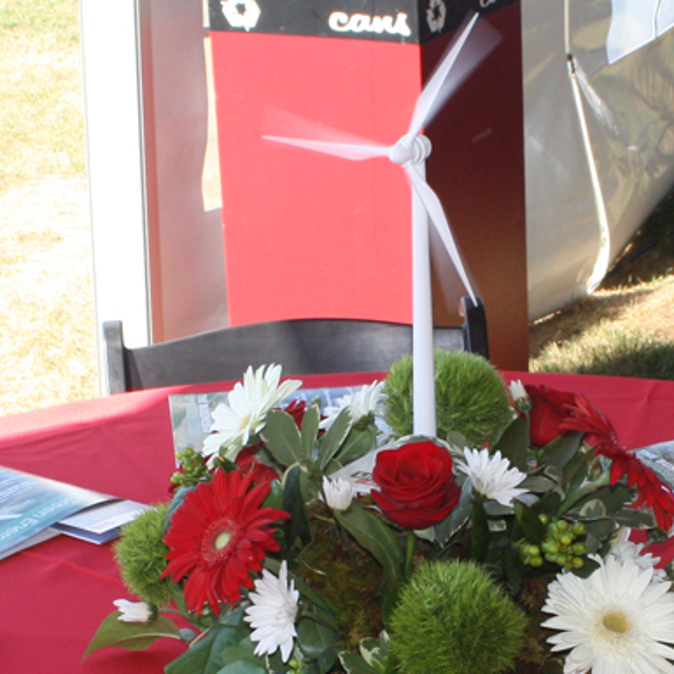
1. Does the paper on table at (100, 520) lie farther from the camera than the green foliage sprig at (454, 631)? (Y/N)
Y.
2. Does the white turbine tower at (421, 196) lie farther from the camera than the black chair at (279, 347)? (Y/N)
N.
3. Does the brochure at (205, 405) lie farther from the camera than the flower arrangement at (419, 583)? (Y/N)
Y.
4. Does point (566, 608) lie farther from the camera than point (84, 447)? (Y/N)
N.
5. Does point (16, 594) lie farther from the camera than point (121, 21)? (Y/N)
N.
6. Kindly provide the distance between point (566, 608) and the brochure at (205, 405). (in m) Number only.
0.713
